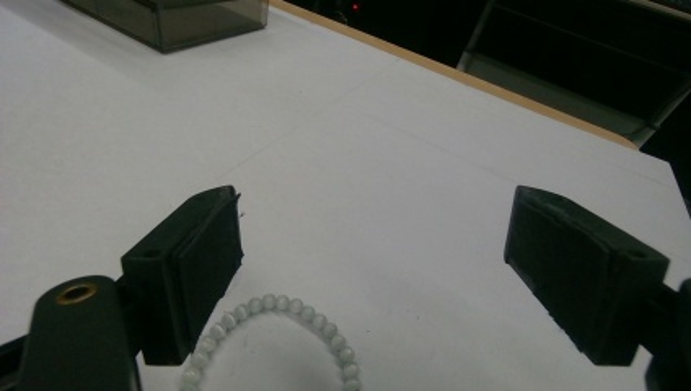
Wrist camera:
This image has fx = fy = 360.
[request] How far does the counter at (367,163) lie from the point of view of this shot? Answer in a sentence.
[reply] The photo places the counter at (367,163) at a depth of 239mm.
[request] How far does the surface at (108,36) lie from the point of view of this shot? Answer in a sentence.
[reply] The photo places the surface at (108,36) at a depth of 293mm.
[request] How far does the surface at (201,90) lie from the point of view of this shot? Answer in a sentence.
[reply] The photo places the surface at (201,90) at a depth of 262mm.
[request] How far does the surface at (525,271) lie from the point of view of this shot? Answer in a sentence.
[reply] The photo places the surface at (525,271) at a depth of 93mm.
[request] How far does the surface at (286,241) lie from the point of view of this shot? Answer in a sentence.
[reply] The photo places the surface at (286,241) at a depth of 176mm.
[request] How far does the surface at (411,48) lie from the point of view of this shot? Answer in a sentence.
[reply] The photo places the surface at (411,48) at a depth of 1657mm.
